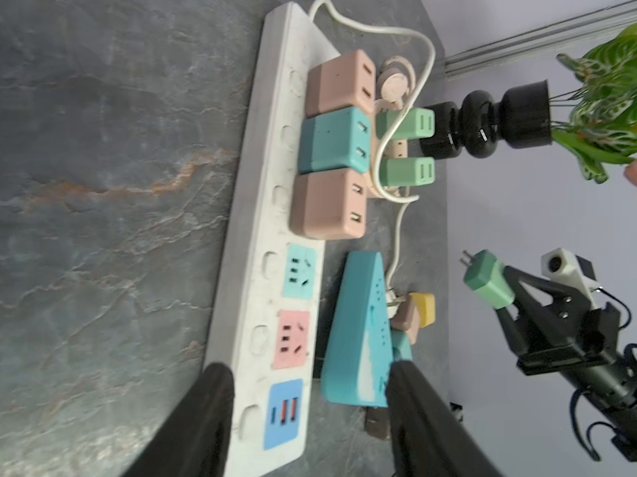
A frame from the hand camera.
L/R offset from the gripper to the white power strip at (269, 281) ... 0.9 in left.
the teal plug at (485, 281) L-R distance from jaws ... 7.6 in right.
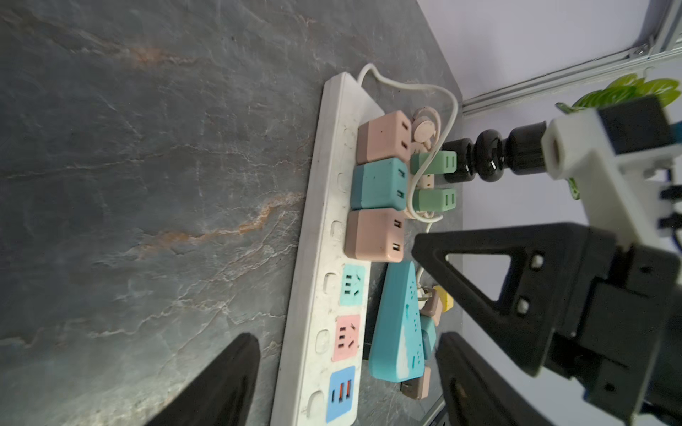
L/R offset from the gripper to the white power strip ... 1.0 in left.
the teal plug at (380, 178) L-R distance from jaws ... 1.2 in right.
